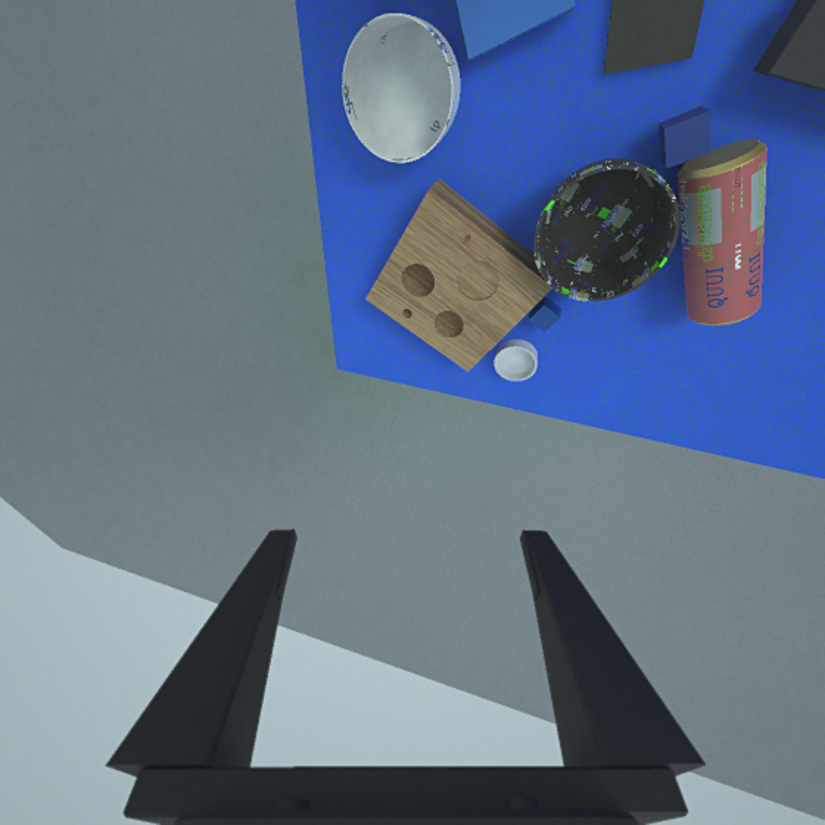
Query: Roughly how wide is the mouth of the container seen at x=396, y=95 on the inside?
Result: 8.8cm
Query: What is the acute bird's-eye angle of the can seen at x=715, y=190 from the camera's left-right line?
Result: 63°
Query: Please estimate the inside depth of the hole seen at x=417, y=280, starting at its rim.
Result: 2.2cm
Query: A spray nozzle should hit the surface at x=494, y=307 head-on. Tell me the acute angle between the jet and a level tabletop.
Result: 89°
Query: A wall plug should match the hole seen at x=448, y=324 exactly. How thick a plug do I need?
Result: 3.3cm
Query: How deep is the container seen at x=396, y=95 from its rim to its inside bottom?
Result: 4.1cm
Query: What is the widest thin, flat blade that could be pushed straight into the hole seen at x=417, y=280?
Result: 3.6cm
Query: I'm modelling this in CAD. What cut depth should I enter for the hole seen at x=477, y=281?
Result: 0.5cm
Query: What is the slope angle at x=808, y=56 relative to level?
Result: 0°
